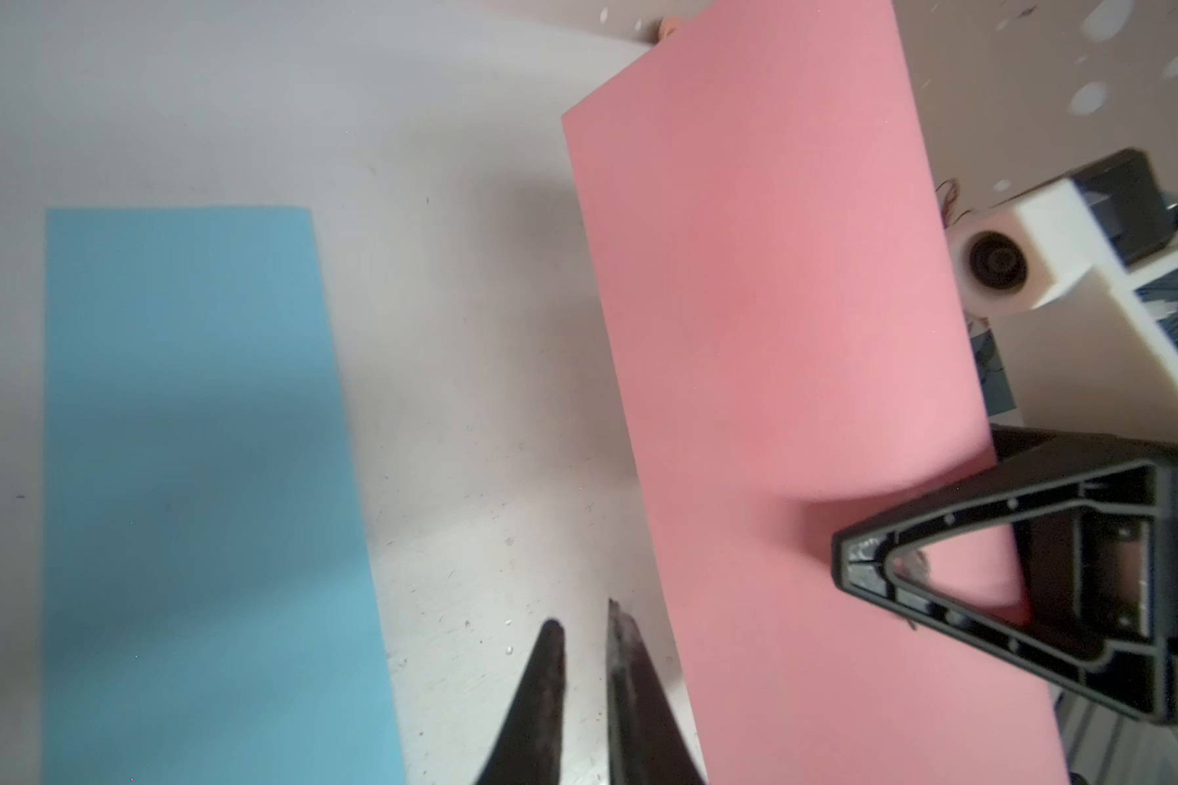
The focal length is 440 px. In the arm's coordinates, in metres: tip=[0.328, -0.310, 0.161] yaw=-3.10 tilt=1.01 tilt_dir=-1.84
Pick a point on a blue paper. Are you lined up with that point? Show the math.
Blue paper: pixel (197, 478)
Where the gripper would land if it went straight down: (454, 628)
Error right in the image ≈ -0.117 m
Error up in the image ≈ 0.055 m
Image right, in the arm's axes = (cos(yaw), sin(yaw)) = (cos(-3.10), sin(-3.10)) = (-0.999, -0.042)
Image up, in the arm's axes = (-sin(yaw), cos(yaw)) = (0.042, -0.999)
Move = error right * image right + error up * image up = -0.117 * (-0.999, -0.042) + 0.055 * (0.042, -0.999) = (0.119, -0.050) m
New position = tip + move = (0.328, -0.310) + (0.119, -0.050) = (0.447, -0.360) m
Length of the move = sqrt(0.119^2 + (-0.050)^2) = 0.129 m
Lined up (within 0.02 m)? 0.129 >= 0.02, so no
